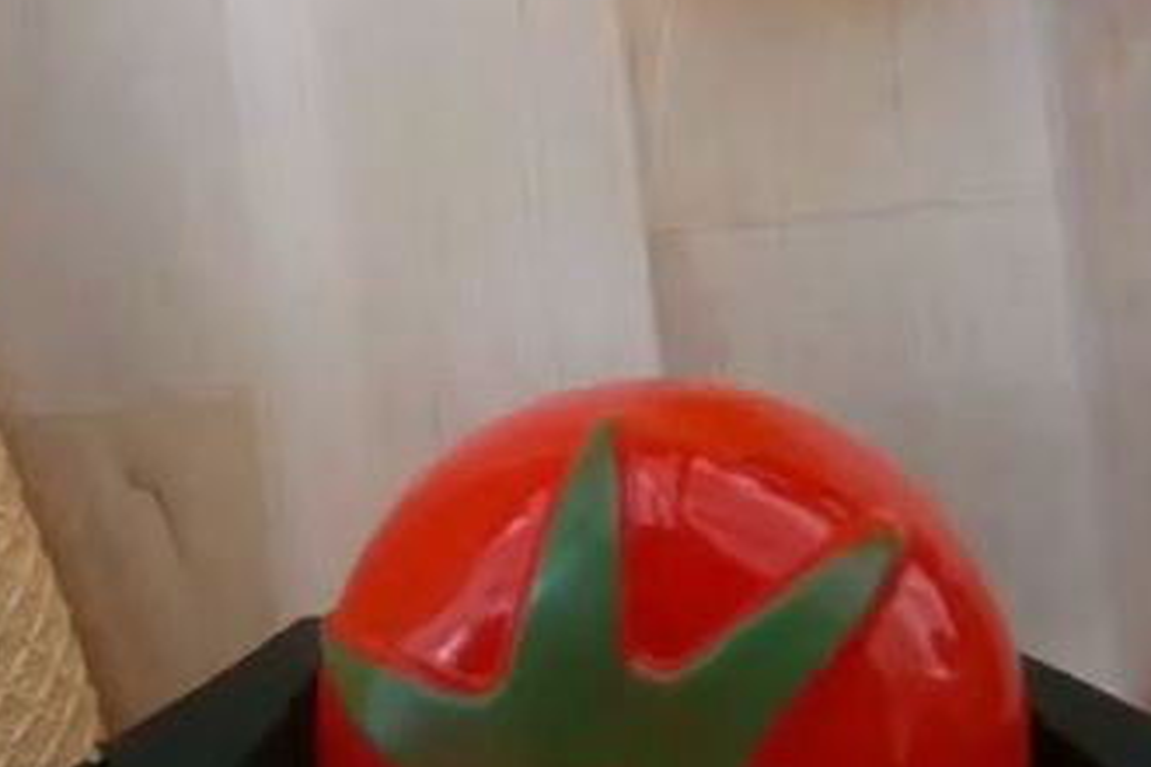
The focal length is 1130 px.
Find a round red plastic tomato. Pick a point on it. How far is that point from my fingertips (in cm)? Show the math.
Where the fingertips would meet: pixel (627, 667), depth ≈ 11.0 cm
Round red plastic tomato: pixel (671, 719), depth ≈ 7.3 cm
Ahead = object depth − fingertip depth = 7.3 − 11.0 = -3.7 cm
Right of the fingertips ≈ 0.0 cm
Down from the fingertips ≈ -0.3 cm
Straight-line distance = √(ahead² + right² + down²) = √((-3.7)² + 0.0² + (-0.3)²) = 3.7 cm
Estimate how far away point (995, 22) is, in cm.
14.9
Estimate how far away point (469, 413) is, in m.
0.139
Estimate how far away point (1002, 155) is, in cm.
14.8
